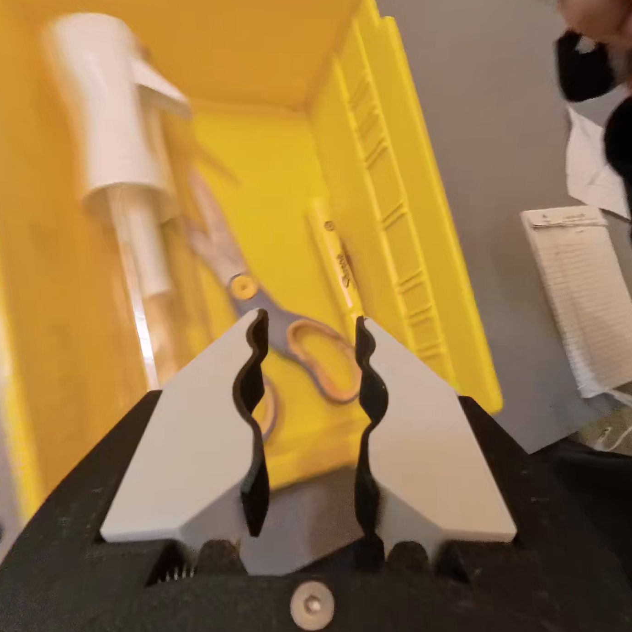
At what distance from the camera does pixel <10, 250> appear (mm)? around 144 mm
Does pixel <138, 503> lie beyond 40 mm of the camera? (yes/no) yes
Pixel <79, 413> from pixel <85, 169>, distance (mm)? around 131 mm
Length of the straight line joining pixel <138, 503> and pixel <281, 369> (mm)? around 195 mm
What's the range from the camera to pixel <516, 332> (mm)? around 354 mm
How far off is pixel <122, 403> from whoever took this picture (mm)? around 215 mm
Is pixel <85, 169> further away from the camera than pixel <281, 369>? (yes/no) no
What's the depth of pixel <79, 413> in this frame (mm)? around 167 mm
